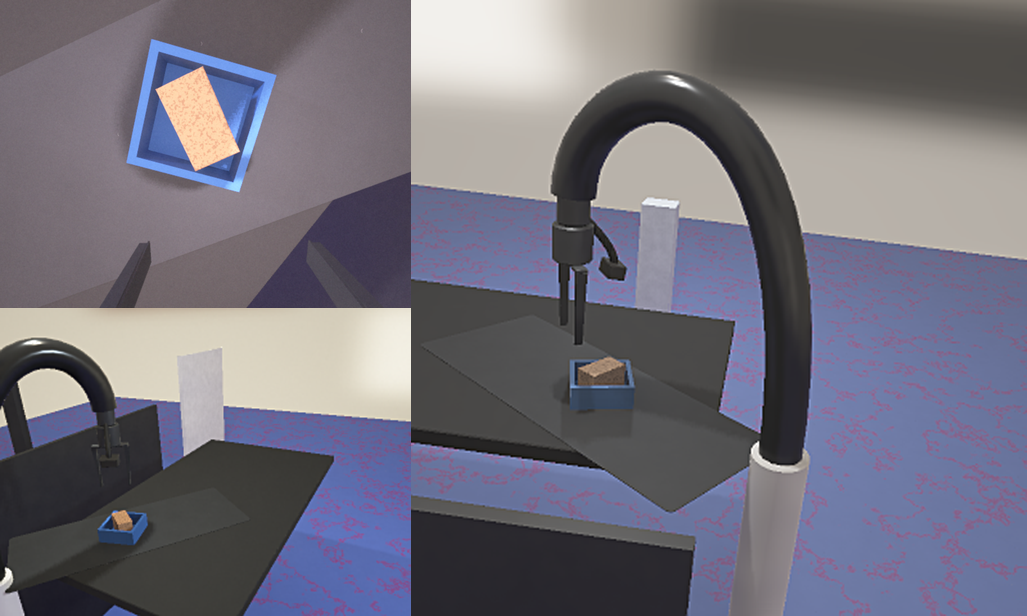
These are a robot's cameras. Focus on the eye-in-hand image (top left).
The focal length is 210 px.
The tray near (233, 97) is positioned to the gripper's right.
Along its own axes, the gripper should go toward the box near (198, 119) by 18 millimetres to the left and 62 millimetres up.
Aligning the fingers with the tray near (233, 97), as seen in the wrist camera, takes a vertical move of 82 millimetres up.
